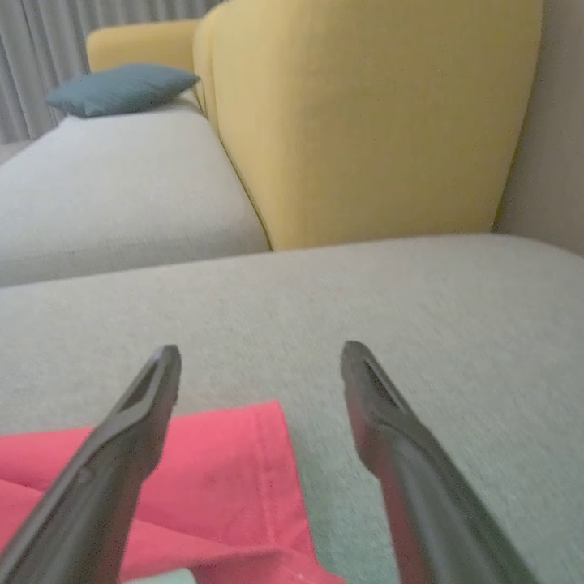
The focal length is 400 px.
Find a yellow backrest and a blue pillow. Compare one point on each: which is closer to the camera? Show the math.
Yellow backrest: at (368, 96), depth ≈ 43.4 cm
Blue pillow: at (130, 88), depth ≈ 145.6 cm
Compare the depths: 43.4 < 145.6
Closer: yellow backrest
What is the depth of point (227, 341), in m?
0.274
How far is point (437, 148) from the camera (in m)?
0.474
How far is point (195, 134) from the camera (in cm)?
103.6
